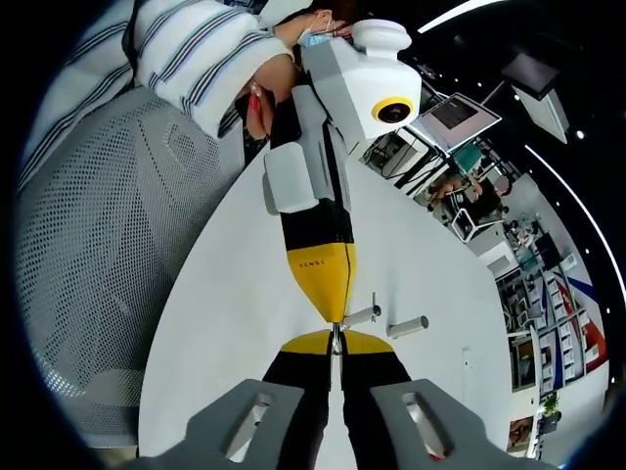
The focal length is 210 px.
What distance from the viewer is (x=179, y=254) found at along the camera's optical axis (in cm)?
21.8

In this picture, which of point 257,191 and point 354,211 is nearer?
point 257,191

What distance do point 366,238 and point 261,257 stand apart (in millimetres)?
202

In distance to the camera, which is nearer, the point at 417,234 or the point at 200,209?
the point at 200,209

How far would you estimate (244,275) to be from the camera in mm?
224

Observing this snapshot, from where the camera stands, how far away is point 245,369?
169 mm

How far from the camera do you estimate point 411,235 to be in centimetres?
48.1

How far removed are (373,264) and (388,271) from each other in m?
0.039

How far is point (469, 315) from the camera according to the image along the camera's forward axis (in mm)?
463

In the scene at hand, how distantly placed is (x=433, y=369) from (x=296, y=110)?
42.7 centimetres

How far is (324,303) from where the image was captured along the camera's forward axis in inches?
3.95

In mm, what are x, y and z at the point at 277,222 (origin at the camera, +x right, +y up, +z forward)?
(-69, 25, 289)

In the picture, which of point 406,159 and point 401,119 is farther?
point 406,159

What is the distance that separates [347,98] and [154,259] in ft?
0.792

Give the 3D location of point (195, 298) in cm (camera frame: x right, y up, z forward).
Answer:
(-13.6, -6.0, 17.9)

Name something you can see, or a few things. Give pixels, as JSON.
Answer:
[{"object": "thin silver cotter pin", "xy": [336, 336]}]

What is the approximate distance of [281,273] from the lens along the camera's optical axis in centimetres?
25.1

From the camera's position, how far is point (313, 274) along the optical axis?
98 millimetres
